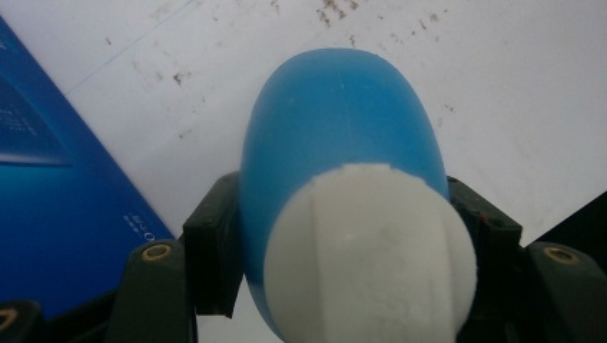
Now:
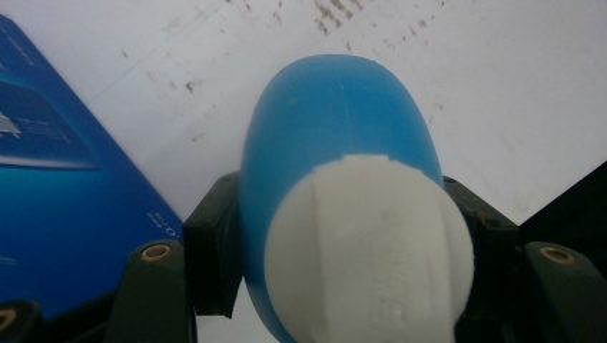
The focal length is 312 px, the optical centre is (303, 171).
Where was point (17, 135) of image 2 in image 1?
out of view
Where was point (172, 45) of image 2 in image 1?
[160, 32]
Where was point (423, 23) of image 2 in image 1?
[434, 17]
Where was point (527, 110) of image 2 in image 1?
[545, 115]
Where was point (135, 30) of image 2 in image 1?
[120, 15]
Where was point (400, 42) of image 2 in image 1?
[408, 36]
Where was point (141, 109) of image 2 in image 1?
[124, 101]
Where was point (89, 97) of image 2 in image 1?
[69, 87]
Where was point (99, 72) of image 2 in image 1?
[80, 59]
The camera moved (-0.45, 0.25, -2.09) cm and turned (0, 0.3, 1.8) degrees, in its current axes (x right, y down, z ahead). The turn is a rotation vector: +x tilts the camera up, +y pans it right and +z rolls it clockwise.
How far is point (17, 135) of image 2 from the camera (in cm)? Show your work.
Match in image 1: out of view, so can't triangulate
Depth by eye ≈ 16.0 cm
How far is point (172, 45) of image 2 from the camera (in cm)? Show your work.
Match in image 1: (160, 32)
Lens distortion: small
Without the rotation = (160, 32) rotated by (0, -0.3, -1.8) degrees = (154, 36)
Shift in x = 154 - 172 = -18 px
Pixels from centre = 154 - 303 = -149 px
Depth = (focal length × move right - pixels from centre × move ahead) / shift = (312 × (-0.45) - (-149) × (-2.09)) / (-18) = (-140.4 - 311.41) / (-18) = -451.81 / (-18) = 25.1 cm
